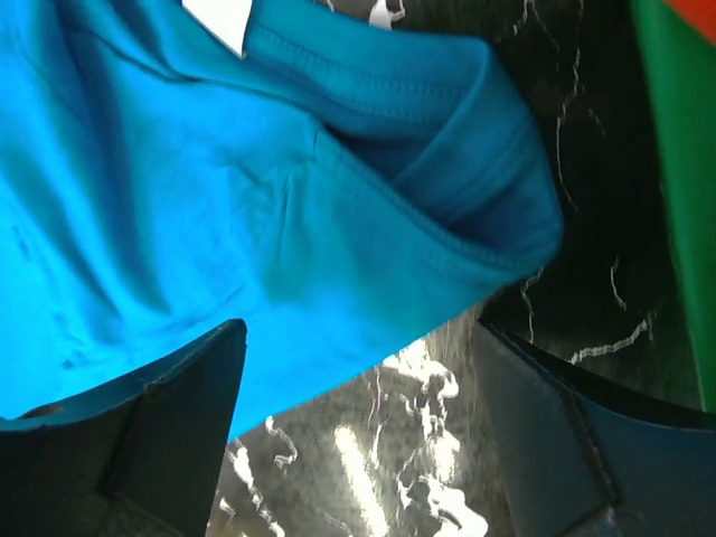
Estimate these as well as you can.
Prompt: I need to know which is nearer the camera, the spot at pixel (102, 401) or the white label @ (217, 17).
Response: The spot at pixel (102, 401)

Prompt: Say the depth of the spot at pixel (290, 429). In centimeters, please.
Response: 22 cm

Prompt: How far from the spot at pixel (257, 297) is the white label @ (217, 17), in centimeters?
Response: 10 cm

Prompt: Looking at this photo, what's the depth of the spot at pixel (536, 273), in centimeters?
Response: 14 cm

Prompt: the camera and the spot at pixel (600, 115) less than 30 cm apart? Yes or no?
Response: Yes

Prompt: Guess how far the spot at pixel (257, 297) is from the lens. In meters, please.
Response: 0.18 m

